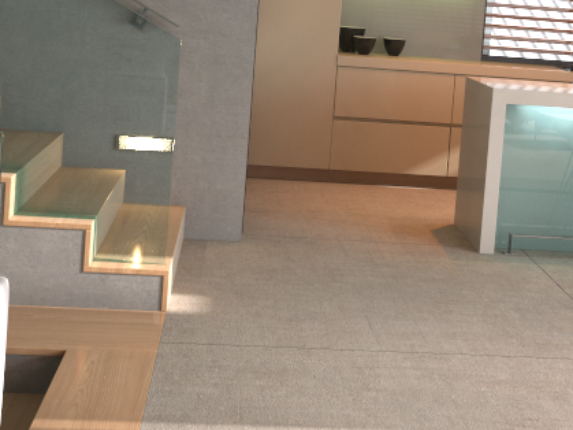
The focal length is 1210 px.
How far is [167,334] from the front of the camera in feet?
15.7

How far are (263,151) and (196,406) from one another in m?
4.56

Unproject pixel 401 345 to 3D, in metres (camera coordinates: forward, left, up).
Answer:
(4.81, -0.45, -0.51)

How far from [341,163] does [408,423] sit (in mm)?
4644

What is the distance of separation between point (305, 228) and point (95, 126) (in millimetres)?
2157

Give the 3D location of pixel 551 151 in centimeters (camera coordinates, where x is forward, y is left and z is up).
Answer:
(663, -147, 35)

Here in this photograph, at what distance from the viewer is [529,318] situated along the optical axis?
531 cm

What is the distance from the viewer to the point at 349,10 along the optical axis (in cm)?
891

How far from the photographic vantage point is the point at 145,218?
5.11 meters

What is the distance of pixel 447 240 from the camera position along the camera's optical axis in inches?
270

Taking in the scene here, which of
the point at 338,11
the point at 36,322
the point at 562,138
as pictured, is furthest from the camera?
the point at 338,11

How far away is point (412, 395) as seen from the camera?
13.9 feet

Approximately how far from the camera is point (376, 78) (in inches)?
331

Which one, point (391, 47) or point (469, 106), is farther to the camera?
point (391, 47)

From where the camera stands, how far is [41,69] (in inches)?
196

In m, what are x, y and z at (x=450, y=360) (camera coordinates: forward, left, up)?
(4.65, -0.63, -0.55)

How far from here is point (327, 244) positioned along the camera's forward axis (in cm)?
655

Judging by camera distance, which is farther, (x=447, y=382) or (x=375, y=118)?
(x=375, y=118)

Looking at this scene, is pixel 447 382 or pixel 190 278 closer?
pixel 447 382

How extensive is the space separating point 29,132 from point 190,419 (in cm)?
165

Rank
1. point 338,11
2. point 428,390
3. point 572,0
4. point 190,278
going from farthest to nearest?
point 572,0 → point 338,11 → point 190,278 → point 428,390

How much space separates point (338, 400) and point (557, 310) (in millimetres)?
1694

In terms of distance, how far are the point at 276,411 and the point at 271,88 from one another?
4610 millimetres
